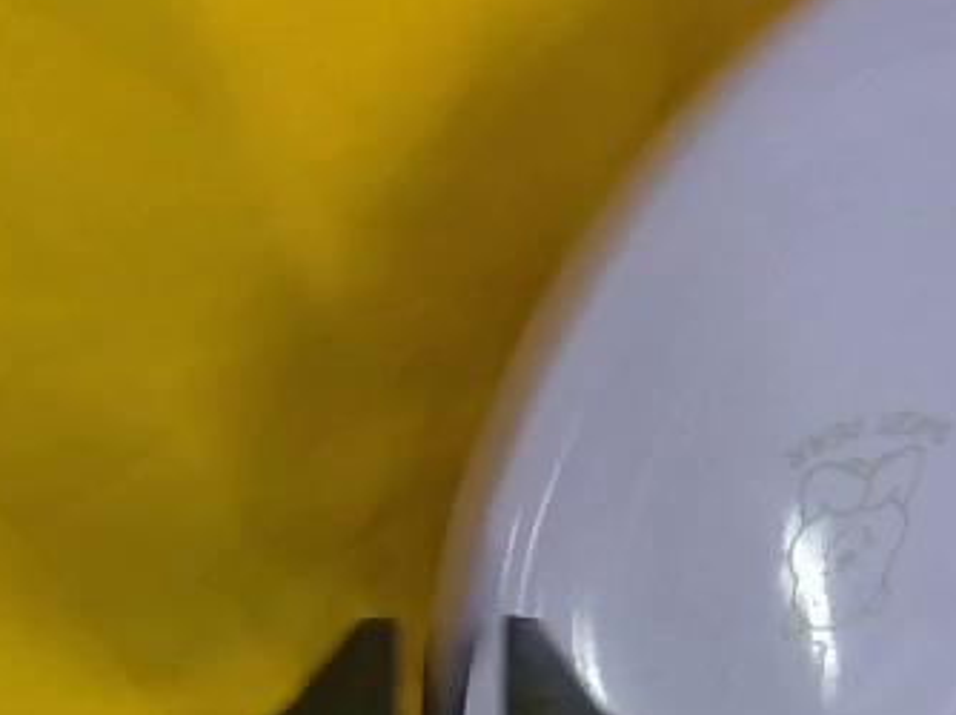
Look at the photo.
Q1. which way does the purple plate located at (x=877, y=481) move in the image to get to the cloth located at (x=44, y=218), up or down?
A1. up

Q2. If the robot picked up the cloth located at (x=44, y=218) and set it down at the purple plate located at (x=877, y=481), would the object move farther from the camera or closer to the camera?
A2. farther

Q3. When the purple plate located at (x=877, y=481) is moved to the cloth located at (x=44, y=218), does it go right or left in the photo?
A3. left

